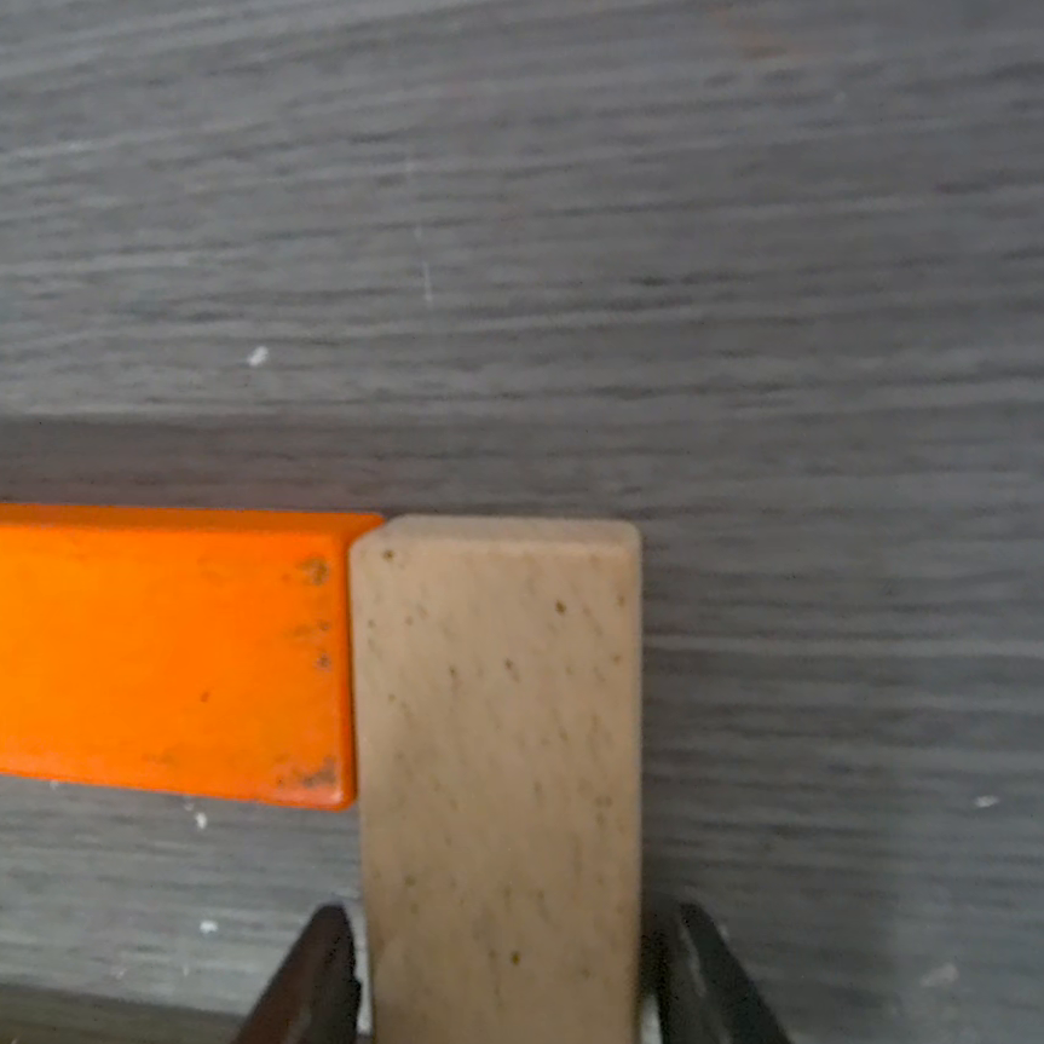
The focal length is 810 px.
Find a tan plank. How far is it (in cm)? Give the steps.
Location: (495, 607)
Edges: (363, 858), (640, 858)
Span in the image = 640 − 363 = 277 px
Real span ≈ 2.8 cm
Depth = focal length × real span / span in the image = 810 × 2.8 / 277 = 8.2 cm
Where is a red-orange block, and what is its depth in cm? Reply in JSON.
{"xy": [68, 642], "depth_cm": 9.2}
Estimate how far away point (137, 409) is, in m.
0.10
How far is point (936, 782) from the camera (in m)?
0.09
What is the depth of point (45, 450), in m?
0.11
